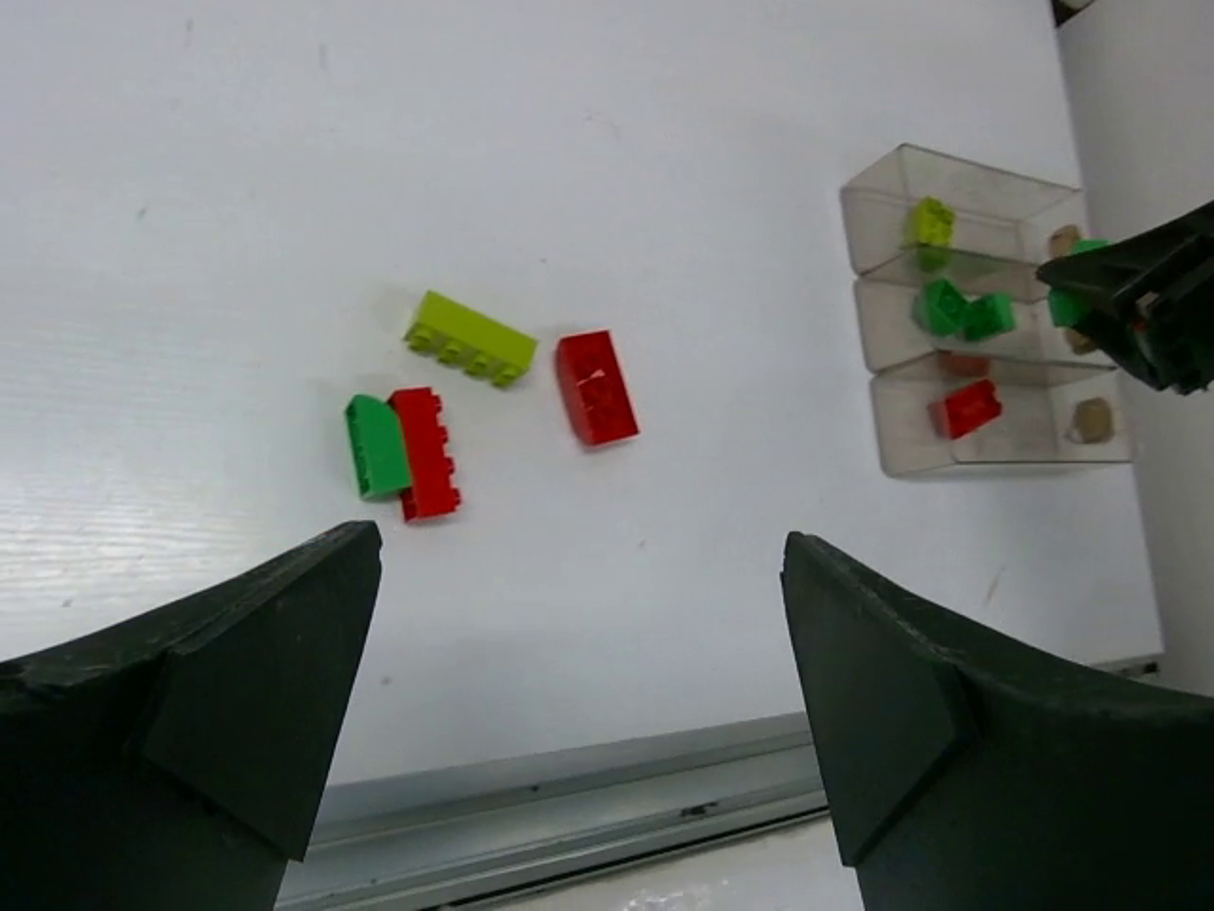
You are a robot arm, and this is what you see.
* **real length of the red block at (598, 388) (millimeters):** 65
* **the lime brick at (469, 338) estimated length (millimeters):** 63
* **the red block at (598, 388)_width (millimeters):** 37
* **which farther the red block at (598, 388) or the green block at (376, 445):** red block
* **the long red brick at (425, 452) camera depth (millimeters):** 359
